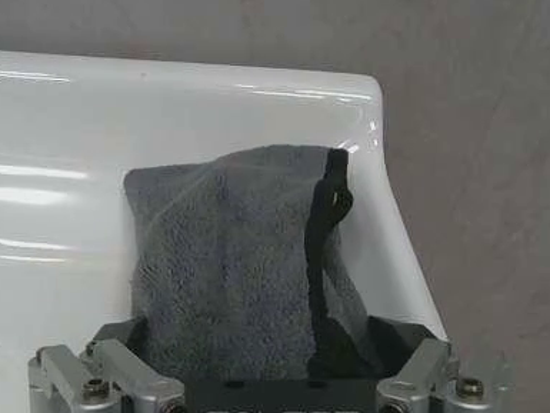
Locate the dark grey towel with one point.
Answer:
(226,256)

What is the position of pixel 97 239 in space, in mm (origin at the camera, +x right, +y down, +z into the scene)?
(-87, 16, 267)

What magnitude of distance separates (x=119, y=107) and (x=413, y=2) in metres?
0.160

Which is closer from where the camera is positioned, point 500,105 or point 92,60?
point 92,60

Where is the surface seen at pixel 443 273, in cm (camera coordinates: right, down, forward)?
(12.3, 4.9, 41.5)

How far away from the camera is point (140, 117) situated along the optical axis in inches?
10.90

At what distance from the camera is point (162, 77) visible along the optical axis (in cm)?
27.8

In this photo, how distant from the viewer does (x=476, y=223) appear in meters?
0.389

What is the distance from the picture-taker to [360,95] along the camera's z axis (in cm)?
29.1

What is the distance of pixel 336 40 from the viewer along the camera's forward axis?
0.298 metres

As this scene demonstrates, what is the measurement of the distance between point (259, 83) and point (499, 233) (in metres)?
0.214

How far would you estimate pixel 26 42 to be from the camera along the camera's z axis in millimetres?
280

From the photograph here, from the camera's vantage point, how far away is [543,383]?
51.0 centimetres

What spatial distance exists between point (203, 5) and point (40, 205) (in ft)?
0.429

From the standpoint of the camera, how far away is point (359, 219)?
24.9 centimetres

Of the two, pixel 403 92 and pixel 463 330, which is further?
pixel 463 330

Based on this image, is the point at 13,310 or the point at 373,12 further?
the point at 373,12

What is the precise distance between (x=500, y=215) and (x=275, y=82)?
0.637ft
